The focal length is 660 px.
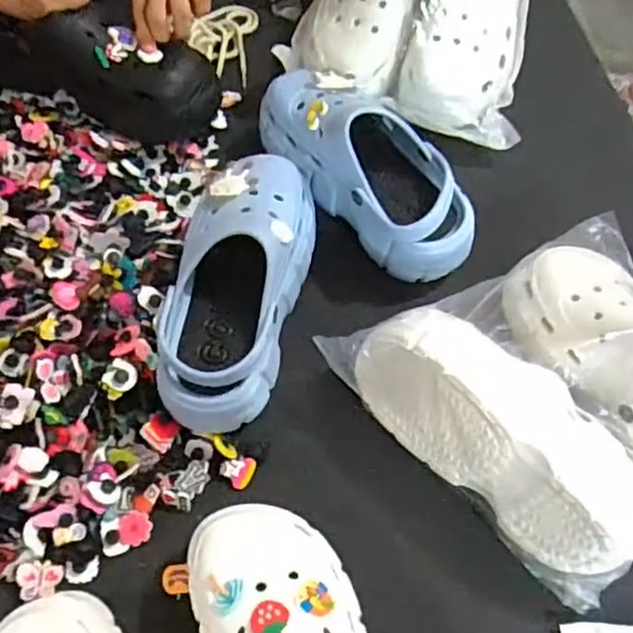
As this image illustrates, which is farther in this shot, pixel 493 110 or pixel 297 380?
pixel 493 110

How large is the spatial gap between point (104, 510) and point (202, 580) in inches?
4.78

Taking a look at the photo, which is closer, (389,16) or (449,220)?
(449,220)

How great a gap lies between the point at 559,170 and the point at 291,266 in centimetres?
32.1

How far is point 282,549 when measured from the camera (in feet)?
1.541

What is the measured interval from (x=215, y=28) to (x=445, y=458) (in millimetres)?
572

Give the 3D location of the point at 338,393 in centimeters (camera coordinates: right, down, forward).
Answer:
(1.9, 6.8, 57.9)

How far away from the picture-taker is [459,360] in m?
0.510

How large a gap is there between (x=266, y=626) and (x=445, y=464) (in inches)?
7.67

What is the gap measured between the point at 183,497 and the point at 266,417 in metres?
0.096

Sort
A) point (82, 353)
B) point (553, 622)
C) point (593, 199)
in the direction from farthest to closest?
point (593, 199) > point (82, 353) > point (553, 622)

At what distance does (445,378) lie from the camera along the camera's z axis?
493mm

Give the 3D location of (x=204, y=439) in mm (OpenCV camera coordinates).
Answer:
(-95, 105, 561)

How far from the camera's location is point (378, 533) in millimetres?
533

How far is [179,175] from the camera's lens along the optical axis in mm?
695

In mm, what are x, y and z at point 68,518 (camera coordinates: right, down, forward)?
(-200, 163, 531)

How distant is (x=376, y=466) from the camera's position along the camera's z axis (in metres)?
0.555

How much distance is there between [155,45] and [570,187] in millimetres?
455

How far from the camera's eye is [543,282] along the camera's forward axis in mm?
572

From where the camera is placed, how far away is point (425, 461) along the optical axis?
1.802 ft

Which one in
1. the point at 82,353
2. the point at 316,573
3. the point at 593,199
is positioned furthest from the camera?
the point at 593,199

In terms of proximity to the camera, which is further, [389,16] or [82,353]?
[389,16]

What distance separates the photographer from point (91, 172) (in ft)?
2.222
